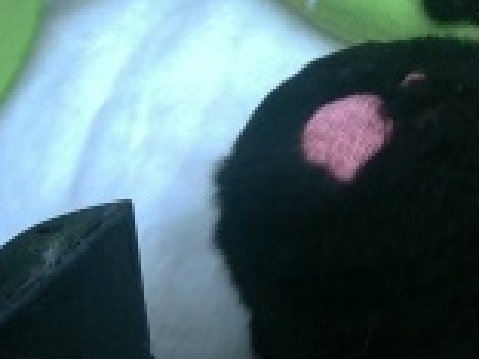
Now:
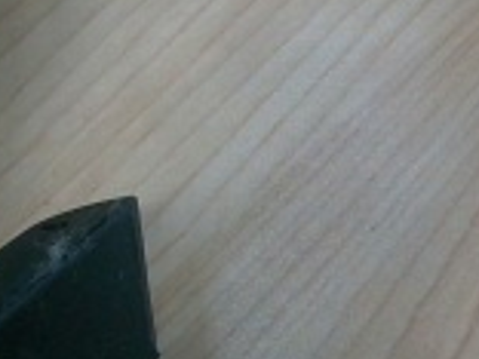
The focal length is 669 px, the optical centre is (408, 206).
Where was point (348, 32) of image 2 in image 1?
out of view
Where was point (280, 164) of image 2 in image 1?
out of view
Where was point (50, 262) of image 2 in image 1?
on the gripper
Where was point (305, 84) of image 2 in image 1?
out of view
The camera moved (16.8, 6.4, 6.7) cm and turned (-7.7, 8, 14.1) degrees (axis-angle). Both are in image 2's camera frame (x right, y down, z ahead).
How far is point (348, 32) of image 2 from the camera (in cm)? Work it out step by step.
In image 1: out of view, so can't triangulate
Depth ≈ 11.9 cm
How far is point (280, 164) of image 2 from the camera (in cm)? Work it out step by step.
In image 1: out of view, so can't triangulate
Depth ≈ 10.8 cm
